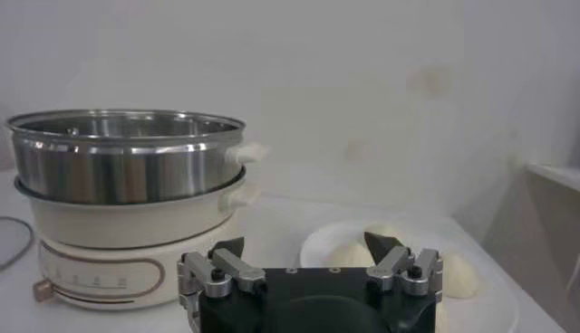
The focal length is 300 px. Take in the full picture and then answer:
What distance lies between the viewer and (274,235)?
0.587 m

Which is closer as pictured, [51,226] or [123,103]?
[51,226]

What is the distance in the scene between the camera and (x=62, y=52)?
0.743 metres

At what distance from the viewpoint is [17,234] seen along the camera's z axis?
52.2 cm

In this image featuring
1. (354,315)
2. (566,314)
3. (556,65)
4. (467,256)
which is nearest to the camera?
(354,315)

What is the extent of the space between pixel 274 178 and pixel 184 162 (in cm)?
45.1

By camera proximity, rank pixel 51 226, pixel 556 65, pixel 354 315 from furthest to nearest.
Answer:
pixel 556 65 > pixel 51 226 > pixel 354 315

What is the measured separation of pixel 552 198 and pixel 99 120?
3.314ft

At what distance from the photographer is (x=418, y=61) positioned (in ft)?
2.245

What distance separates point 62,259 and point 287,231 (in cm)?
37.0

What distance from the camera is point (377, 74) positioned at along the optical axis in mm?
700

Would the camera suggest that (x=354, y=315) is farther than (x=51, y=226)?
No

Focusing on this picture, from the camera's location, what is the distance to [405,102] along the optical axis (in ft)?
2.326

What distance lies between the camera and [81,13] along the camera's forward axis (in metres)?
0.718

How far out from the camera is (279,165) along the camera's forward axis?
774 millimetres

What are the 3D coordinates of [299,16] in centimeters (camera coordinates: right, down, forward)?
(1.7, -35.9, 68.7)

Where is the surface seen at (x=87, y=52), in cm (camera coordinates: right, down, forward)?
(-51.3, -30.0, 73.9)

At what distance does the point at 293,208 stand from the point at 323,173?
123 mm

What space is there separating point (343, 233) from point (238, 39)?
20.00 inches

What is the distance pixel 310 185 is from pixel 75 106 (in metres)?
0.649

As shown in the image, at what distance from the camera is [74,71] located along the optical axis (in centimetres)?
75.2

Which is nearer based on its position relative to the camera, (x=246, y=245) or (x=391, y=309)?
(x=391, y=309)

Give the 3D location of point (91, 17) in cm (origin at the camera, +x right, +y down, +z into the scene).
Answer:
(-48.8, -37.6, 71.9)
